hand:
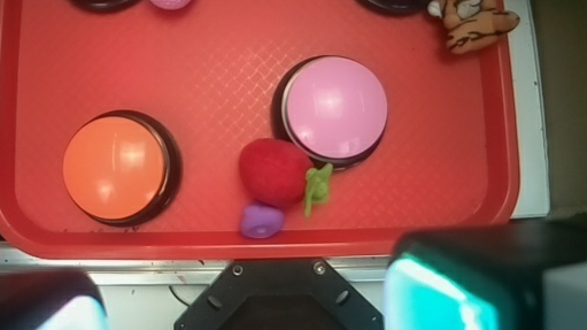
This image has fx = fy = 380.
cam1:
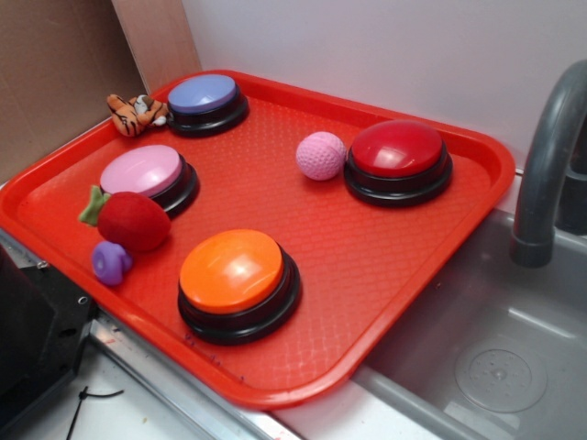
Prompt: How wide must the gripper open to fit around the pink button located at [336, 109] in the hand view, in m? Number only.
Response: 0.076

